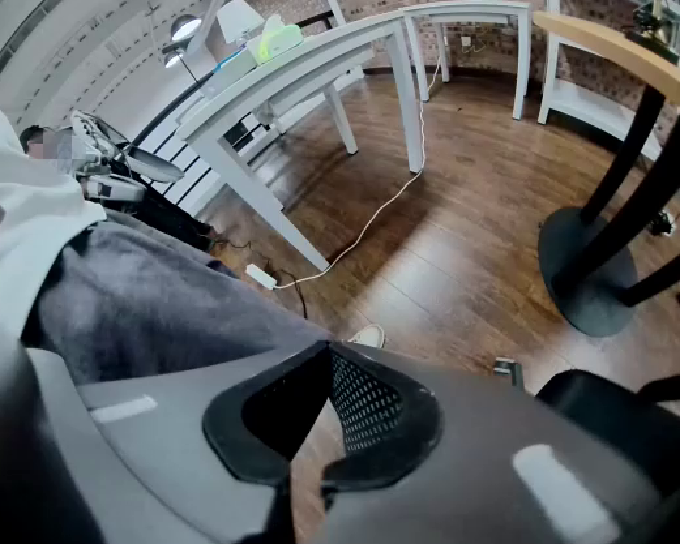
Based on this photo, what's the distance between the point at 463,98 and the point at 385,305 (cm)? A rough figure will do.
About 169 cm
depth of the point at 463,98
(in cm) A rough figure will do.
About 106 cm
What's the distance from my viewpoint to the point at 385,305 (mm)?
About 769 mm
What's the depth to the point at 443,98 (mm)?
About 1132 mm
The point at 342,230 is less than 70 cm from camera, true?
No
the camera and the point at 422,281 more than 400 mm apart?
Yes
